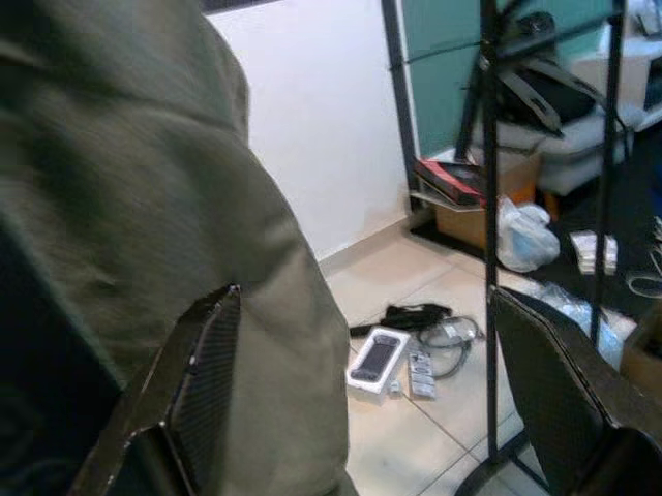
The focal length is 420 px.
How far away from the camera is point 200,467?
0.07 metres

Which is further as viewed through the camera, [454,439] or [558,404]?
[454,439]

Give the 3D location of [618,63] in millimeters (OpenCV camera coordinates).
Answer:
(507, -317, 736)

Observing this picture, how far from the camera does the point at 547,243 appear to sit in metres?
1.25

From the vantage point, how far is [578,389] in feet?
0.24

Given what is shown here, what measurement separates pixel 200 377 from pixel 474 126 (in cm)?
58.1

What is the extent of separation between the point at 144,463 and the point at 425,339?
3.831 feet

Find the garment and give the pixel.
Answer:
(125, 226)

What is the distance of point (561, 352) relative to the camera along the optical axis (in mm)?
80

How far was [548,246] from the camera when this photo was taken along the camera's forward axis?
4.110 ft

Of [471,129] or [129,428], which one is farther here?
[471,129]

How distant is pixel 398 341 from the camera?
3.782 feet

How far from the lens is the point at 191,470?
0.07 meters

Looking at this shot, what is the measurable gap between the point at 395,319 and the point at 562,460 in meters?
1.17

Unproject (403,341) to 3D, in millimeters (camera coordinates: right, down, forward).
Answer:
(202, 270, 1149)

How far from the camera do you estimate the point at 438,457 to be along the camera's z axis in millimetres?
984

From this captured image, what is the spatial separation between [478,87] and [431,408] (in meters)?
0.80
